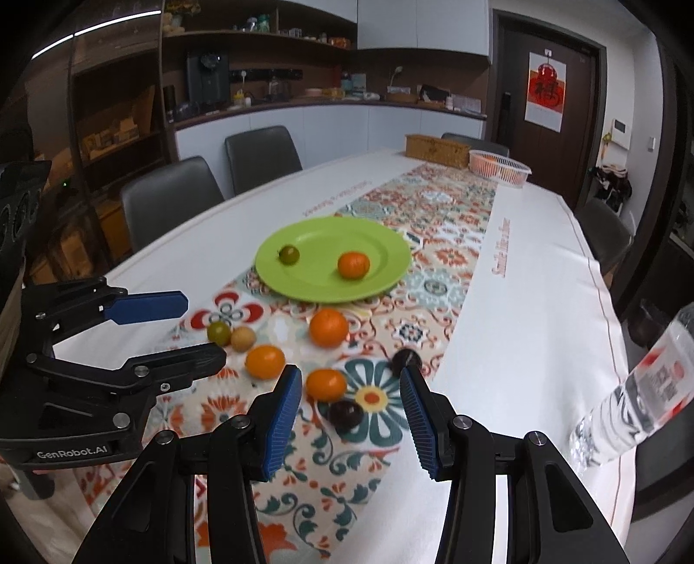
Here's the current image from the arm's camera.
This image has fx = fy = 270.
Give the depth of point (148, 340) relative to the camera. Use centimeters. 26.8
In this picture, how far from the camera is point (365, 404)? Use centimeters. 22.4
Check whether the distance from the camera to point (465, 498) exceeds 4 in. no
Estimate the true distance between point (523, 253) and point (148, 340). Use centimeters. 62.4
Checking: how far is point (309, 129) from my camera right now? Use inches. 52.2
